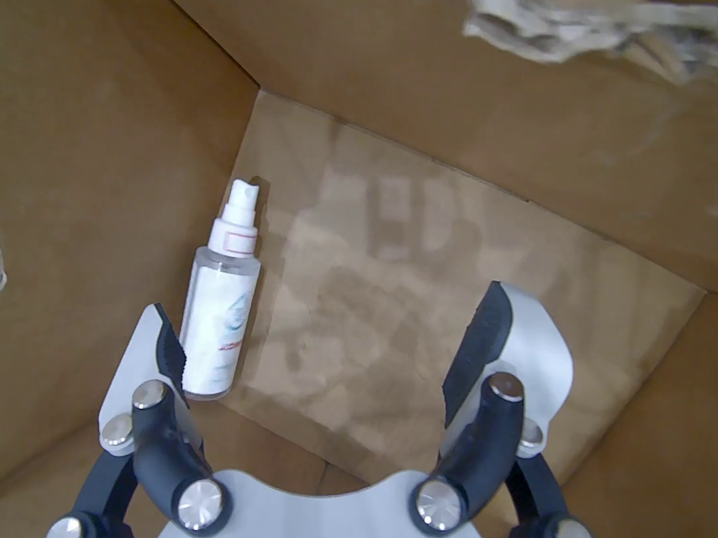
Can you estimate how wide the spray bottle at pixel (222, 313) actually is, in centimeters? Roughly is fine. Number only. 4
Work out how far the spray bottle at pixel (222, 313) is from the camera's viewpoint. Report lengths in centimeters. Roughly is fine. Number only. 20
Need the spray bottle at pixel (222, 313)'s length. Report lengths in centimeters. Roughly is fine. Number only. 15
